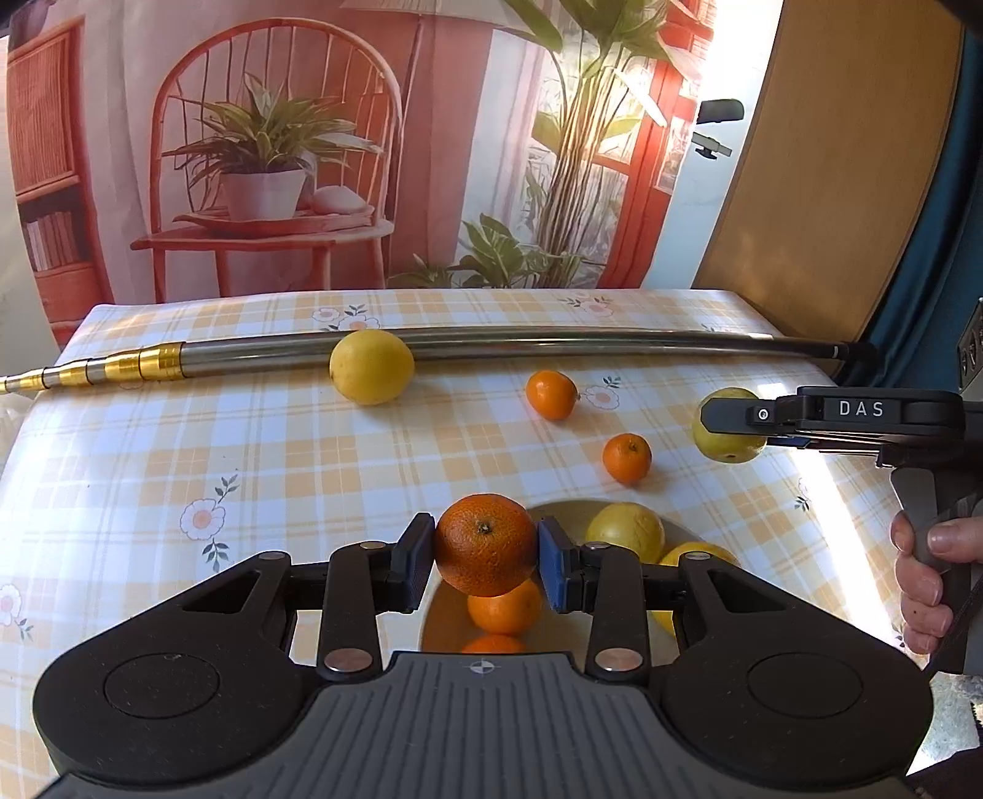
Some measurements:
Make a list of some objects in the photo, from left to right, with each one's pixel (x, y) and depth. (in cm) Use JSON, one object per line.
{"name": "yellow fruit", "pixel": [368, 367], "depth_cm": 30.6}
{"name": "round plate", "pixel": [447, 626], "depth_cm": 20.2}
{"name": "yellow fruit", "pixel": [633, 527], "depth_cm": 23.3}
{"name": "yellow fruit", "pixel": [731, 448], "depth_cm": 22.1}

